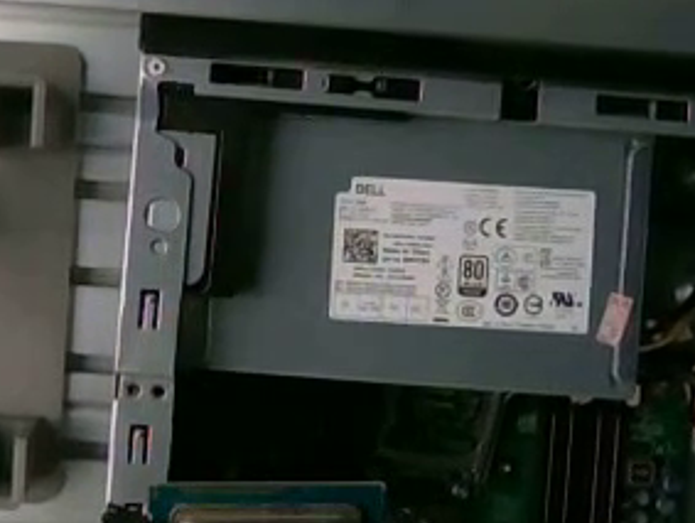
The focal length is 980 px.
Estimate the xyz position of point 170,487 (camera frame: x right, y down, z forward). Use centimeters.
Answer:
(-2.8, 3.5, 15.3)

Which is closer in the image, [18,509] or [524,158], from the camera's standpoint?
[524,158]

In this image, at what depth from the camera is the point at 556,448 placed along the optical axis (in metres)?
0.453

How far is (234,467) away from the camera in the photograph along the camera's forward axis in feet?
1.415

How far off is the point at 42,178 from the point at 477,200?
0.706 feet

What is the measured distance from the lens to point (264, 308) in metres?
0.289

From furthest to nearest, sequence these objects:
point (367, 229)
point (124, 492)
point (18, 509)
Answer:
point (18, 509) > point (367, 229) > point (124, 492)

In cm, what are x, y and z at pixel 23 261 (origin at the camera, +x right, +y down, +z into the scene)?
(-14.5, 0.1, 42.4)

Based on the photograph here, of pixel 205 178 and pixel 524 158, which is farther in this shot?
pixel 524 158

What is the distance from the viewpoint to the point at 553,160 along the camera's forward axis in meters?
0.300

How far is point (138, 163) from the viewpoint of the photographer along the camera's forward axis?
266 mm

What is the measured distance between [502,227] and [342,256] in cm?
4.8

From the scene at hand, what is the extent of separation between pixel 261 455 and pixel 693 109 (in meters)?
0.232

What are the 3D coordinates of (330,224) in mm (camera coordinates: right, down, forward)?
(-6, -11, 291)

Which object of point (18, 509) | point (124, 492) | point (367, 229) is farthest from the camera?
point (18, 509)

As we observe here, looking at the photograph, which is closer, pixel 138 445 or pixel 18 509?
pixel 138 445

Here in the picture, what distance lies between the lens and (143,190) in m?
0.267

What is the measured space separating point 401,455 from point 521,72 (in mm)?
208

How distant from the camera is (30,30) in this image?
42.4 centimetres

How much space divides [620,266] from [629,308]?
0.50 inches

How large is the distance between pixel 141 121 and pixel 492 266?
112 mm

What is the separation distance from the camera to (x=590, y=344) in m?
0.306

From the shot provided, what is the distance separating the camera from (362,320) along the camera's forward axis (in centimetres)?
29.4
